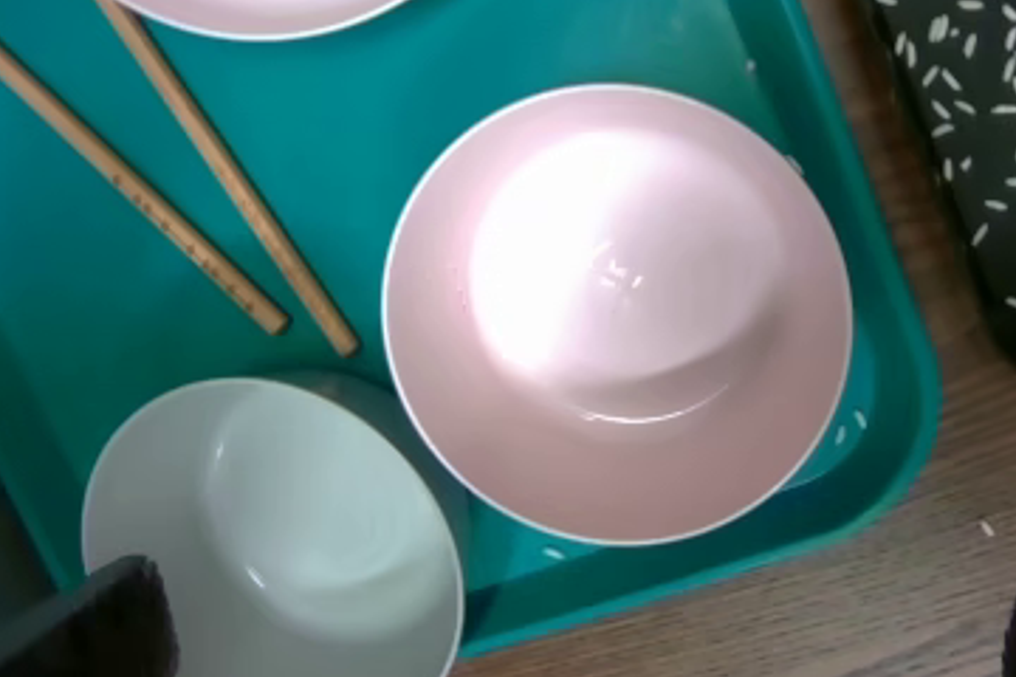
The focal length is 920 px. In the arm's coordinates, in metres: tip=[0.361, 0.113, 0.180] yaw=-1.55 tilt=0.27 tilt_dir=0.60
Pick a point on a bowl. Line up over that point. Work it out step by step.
Bowl: at (613, 306)
Going straight down, the gripper lands at: (683, 272)
Error right in the picture ~ -0.021 m
Error up in the picture ~ -0.012 m
Picture right, in the arm's axes = (cos(yaw), sin(yaw)) = (cos(-1.55), sin(-1.55)) = (0.021, -1.000)
Picture up, in the arm's axes = (-sin(yaw), cos(yaw)) = (1.000, 0.021)
Move = error right * picture right + error up * picture up = -0.021 * (0.021, -1.000) + (-0.012) * (1.000, 0.021) = (-0.012, 0.021) m
Goal = tip + move = (0.361, 0.113) + (-0.012, 0.021) = (0.349, 0.134) m
Distance to move = sqrt((-0.012)**2 + 0.021**2) = 0.024 m
Already lined up (within 0.02 m)? 0.024 >= 0.02, so no
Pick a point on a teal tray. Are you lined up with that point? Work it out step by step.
Teal tray: at (74, 320)
Going straight down, the gripper lands at: (683, 272)
Error right in the picture ~ -0.211 m
Error up in the picture ~ -0.026 m
Picture right, in the arm's axes = (cos(yaw), sin(yaw)) = (cos(-1.55), sin(-1.55)) = (0.021, -1.000)
Picture up, in the arm's axes = (-sin(yaw), cos(yaw)) = (1.000, 0.021)
Move = error right * picture right + error up * picture up = -0.211 * (0.021, -1.000) + (-0.026) * (1.000, 0.021) = (-0.030, 0.210) m
Goal = tip + move = (0.361, 0.113) + (-0.030, 0.210) = (0.331, 0.323) m
Distance to move = sqrt((-0.030)**2 + 0.210**2) = 0.212 m
Lined up (within 0.02 m)? 0.212 >= 0.02, so no
